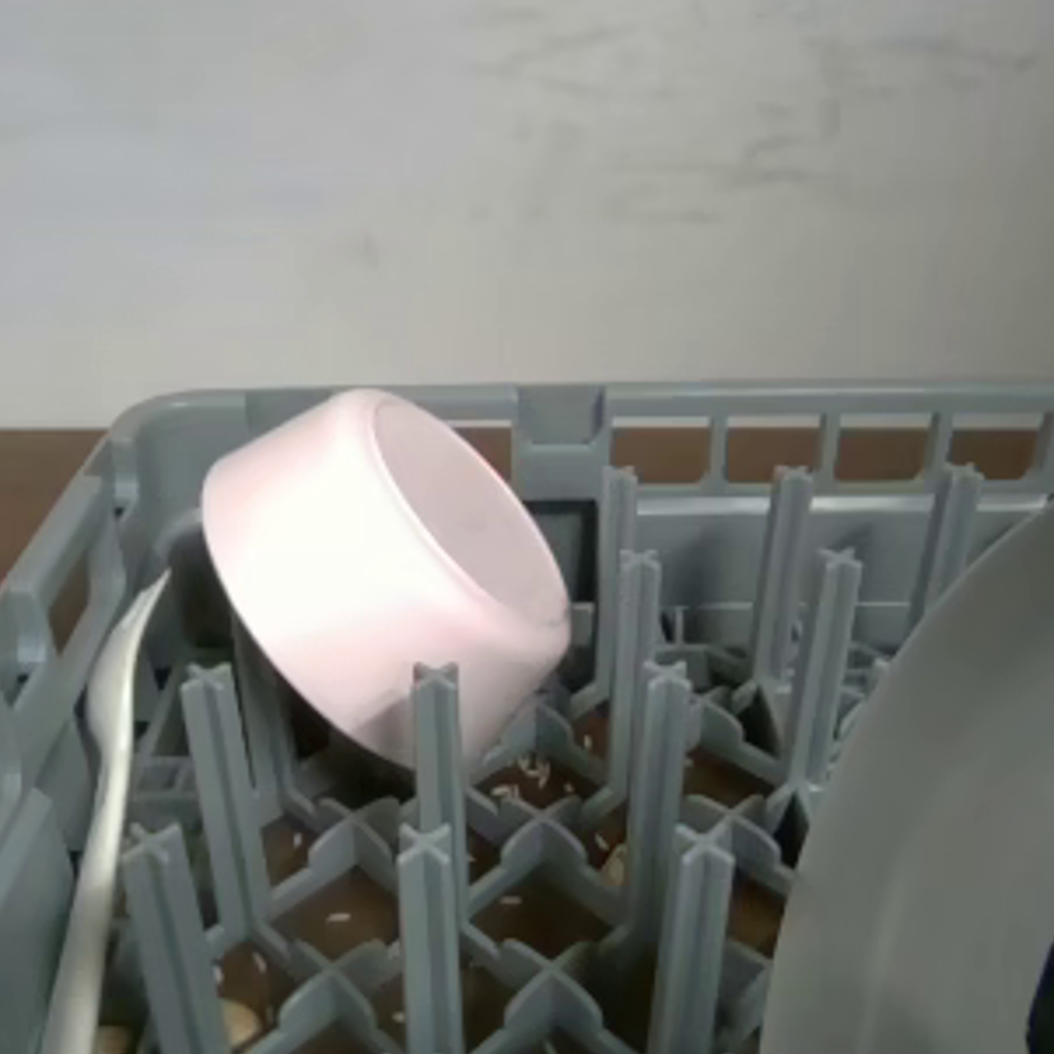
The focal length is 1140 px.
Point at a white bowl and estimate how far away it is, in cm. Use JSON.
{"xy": [390, 583], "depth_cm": 29.1}
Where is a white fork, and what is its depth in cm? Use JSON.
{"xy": [99, 814], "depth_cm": 31.1}
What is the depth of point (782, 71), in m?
0.537
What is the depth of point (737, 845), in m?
0.319
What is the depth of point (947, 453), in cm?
41.2
